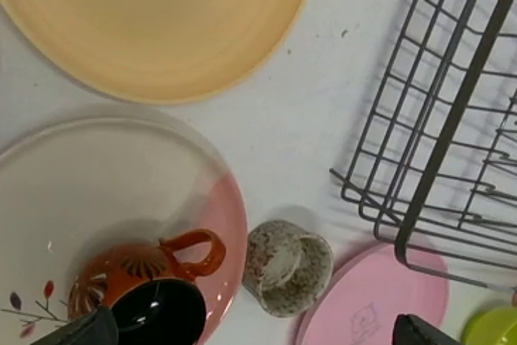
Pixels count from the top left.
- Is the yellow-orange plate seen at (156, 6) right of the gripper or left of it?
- left
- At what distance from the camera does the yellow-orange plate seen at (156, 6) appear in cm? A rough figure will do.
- 32 centimeters
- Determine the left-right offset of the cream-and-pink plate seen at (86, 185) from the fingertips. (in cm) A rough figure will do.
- left 11 centimeters
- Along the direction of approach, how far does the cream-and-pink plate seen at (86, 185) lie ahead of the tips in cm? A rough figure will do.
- 17 centimeters
